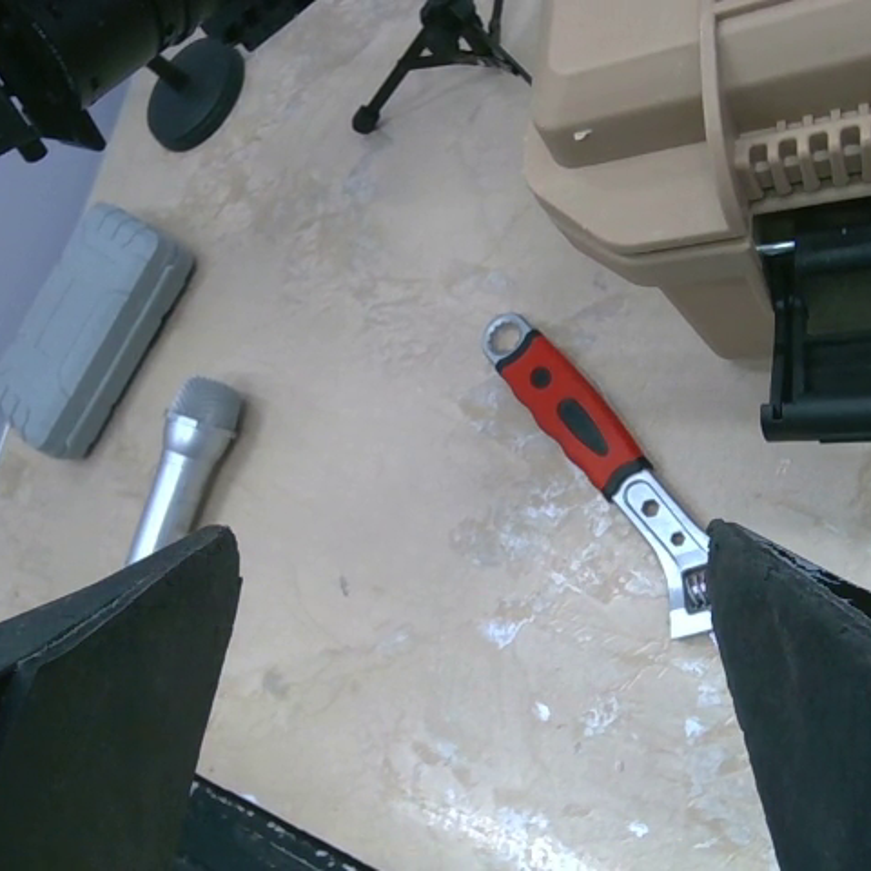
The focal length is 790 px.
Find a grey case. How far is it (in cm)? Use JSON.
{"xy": [120, 276], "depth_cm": 61.7}
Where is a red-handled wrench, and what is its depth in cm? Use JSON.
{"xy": [574, 416], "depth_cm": 42.1}
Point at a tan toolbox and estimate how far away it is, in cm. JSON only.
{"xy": [761, 131], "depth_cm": 21.3}
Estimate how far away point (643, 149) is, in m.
0.231
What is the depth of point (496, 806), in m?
0.402
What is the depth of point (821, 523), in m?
0.361
